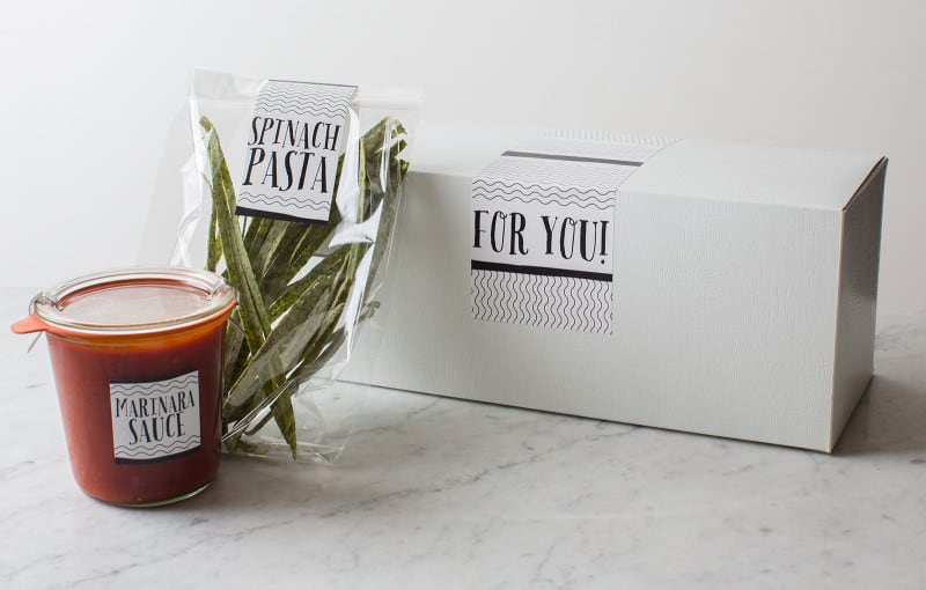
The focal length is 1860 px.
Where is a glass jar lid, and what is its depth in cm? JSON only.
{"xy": [134, 300], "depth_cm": 98.7}
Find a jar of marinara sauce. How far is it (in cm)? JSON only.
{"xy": [138, 380], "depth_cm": 94.8}
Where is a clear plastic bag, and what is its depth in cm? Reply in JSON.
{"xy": [293, 265], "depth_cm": 105.9}
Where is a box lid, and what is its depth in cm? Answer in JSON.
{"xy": [676, 166], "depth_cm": 108.8}
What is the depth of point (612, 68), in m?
1.406
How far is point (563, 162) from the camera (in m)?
1.094
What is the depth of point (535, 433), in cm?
107.0
